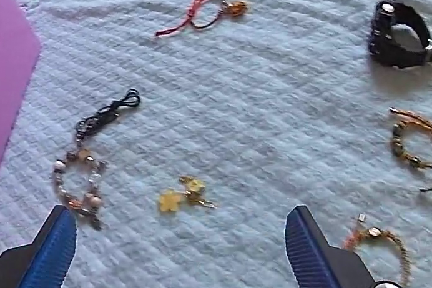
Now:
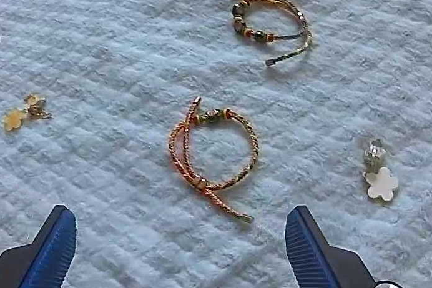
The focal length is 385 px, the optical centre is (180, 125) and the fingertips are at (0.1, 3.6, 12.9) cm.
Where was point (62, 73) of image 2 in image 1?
[223, 161]
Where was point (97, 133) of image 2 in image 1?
[265, 234]
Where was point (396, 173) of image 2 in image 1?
out of view
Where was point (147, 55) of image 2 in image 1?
[313, 161]
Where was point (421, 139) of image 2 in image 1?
out of view
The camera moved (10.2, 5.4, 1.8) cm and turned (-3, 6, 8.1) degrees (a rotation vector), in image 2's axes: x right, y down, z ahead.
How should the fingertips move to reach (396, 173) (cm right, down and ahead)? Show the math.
Same point in image 1: out of view, so can't triangulate
Depth ≈ 19.4 cm
Right of the camera ≈ 12.3 cm
Down from the camera ≈ 2.8 cm
Offset = (right, down, depth) − fingertips = (12.3, 2.8, 19.4) − (0.1, 3.6, 12.9) = (12.2, -0.8, 6.5) cm
Between the fingers? no
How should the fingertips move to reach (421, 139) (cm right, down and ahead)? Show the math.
Same point in image 1: out of view, so can't triangulate
Depth ≈ 19.8 cm
Right of the camera ≈ 14.4 cm
Down from the camera ≈ 0.9 cm
Offset = (right, down, depth) − fingertips = (14.4, 0.9, 19.8) − (0.1, 3.6, 12.9) = (14.3, -2.7, 6.9) cm
Between the fingers? no
